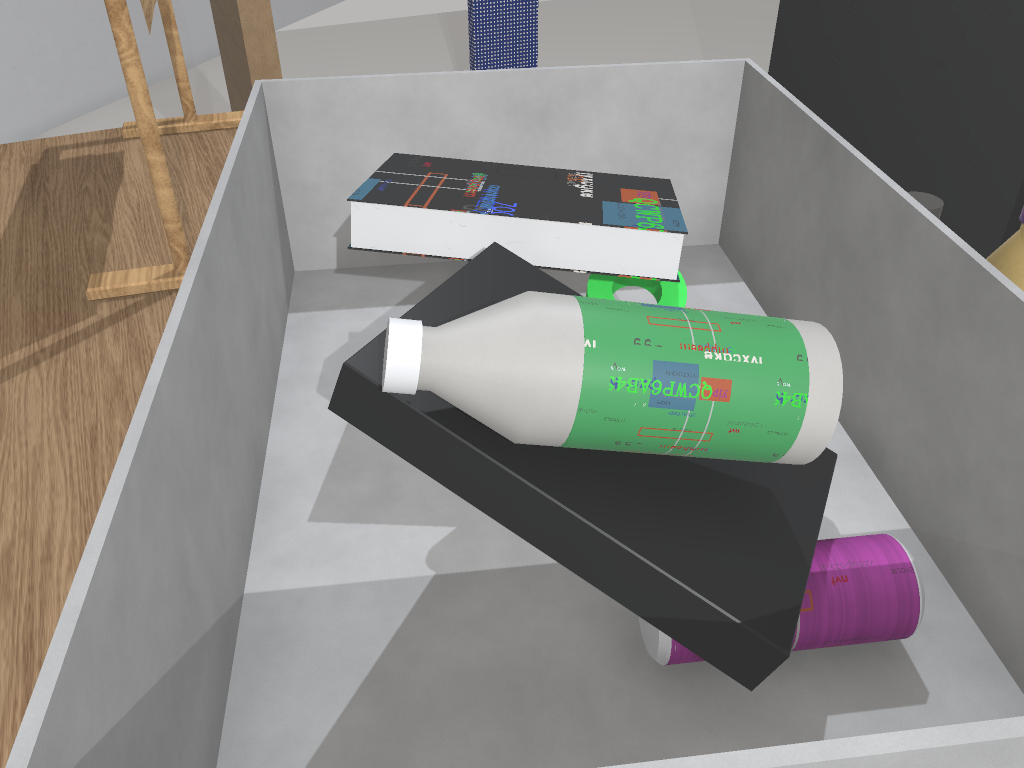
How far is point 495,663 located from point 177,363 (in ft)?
0.704

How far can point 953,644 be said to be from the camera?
45.5cm

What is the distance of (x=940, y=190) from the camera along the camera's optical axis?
2.071 metres

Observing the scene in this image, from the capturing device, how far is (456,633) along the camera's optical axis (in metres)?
0.463

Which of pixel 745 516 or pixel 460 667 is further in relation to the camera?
pixel 460 667

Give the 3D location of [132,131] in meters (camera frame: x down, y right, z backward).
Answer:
(-0.302, -0.454, -1.050)

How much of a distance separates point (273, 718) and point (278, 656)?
0.118 ft

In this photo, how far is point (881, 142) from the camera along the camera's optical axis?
7.220 feet

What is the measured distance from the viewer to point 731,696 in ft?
1.416

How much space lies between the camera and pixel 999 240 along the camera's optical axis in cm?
195.7

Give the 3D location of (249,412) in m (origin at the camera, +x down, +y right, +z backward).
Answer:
(0.018, -0.161, -0.539)

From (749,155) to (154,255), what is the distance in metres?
0.540

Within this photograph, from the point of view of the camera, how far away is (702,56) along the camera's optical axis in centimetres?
424.4

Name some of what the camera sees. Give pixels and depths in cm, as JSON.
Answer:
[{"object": "bottle", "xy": [629, 376], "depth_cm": 33.9}]

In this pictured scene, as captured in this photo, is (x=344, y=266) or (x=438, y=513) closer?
(x=438, y=513)

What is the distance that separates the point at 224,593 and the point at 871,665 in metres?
0.330

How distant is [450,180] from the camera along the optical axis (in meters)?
0.577

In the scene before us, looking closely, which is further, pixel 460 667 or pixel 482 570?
pixel 482 570
